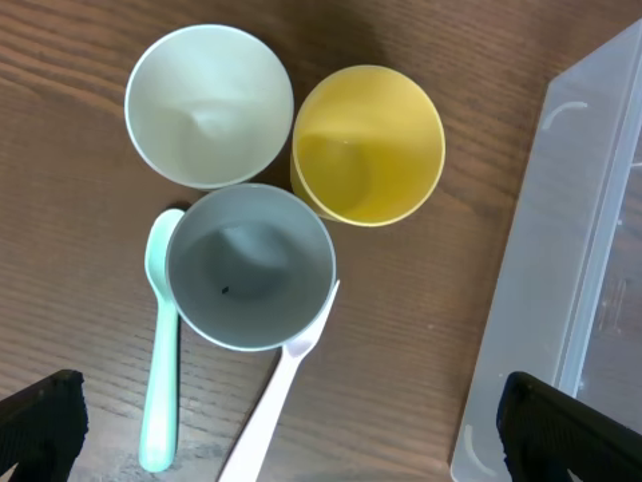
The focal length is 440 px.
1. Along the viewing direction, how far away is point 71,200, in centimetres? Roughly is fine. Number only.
26
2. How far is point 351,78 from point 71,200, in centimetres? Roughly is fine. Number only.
18
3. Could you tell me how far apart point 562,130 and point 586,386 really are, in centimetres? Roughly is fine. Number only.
18
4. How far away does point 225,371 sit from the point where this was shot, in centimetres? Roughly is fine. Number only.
27
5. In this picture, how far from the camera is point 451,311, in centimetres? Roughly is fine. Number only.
31
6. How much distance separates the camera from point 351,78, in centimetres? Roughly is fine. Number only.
21
